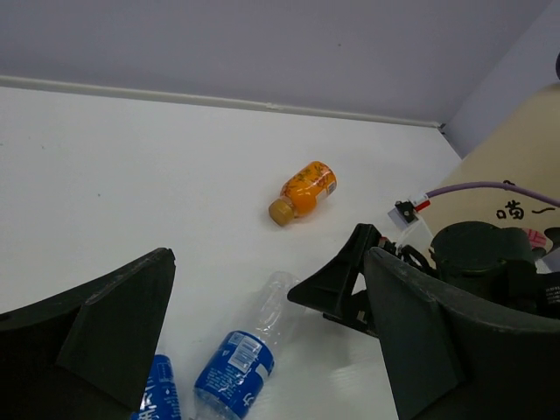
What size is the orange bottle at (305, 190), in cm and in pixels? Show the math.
True size ≈ 12.3 cm
Opposite edges: (273, 219), (330, 169)
Size in pixels = √((330 - 273)² + (219 - 169)²) = 76 px
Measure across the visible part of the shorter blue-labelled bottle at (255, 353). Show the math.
True size ≈ 5.9 cm
Opposite edges: (226, 336), (274, 365)
Size in pixels = √((274 - 226)² + (365 - 336)²) = 56 px
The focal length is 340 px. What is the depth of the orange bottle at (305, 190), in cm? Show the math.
Distance from the camera = focal length × true size / size in pixels = 340 × 12.3 / 76 = 55.0 cm
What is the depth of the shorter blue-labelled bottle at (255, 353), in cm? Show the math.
Distance from the camera = focal length × true size / size in pixels = 340 × 5.9 / 56 = 35.8 cm
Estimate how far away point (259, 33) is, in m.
0.619
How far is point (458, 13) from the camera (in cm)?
69.7
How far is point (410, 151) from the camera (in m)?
0.820
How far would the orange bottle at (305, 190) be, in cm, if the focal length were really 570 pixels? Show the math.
Distance from the camera = focal length × true size / size in pixels = 570 × 12.3 / 76 = 92.2 cm
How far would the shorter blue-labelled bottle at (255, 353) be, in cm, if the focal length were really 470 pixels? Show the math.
Distance from the camera = focal length × true size / size in pixels = 470 × 5.9 / 56 = 49.5 cm
